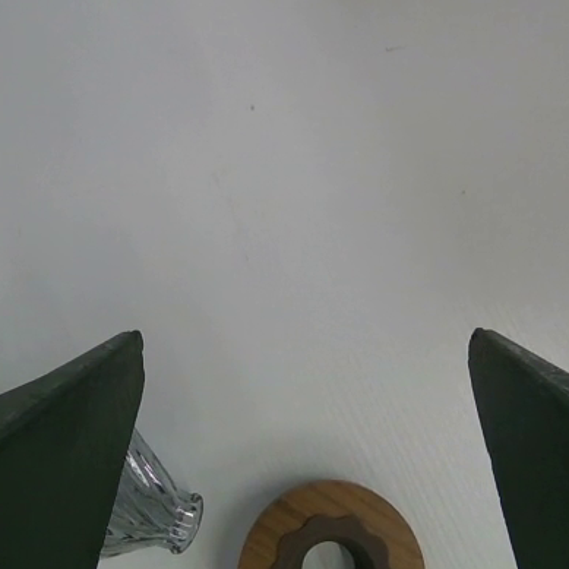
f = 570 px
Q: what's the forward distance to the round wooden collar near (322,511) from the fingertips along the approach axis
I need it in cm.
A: 1.5 cm
